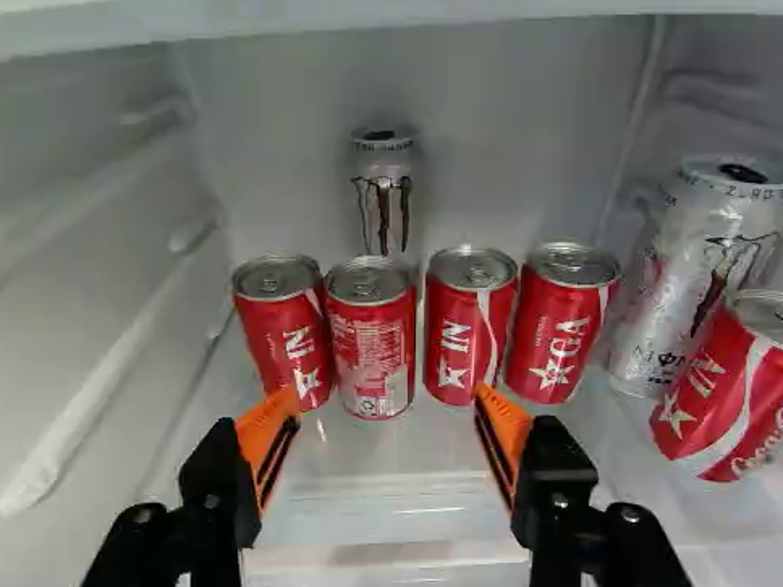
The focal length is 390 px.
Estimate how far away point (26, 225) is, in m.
0.168
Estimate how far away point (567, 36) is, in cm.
28.9
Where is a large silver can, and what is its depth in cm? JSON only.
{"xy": [717, 230], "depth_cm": 20.1}
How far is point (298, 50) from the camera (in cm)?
29.7
